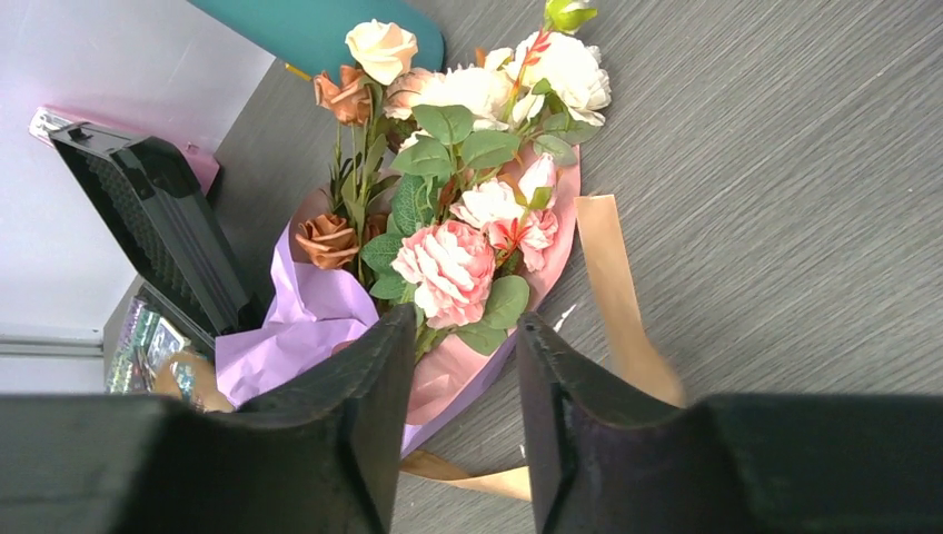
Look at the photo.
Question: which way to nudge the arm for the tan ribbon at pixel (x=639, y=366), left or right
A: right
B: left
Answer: A

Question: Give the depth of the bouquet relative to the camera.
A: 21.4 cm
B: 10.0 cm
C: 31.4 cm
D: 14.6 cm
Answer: C

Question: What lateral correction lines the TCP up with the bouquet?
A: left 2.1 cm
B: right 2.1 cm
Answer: A

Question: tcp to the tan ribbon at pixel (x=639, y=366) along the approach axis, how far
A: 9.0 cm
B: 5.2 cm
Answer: B

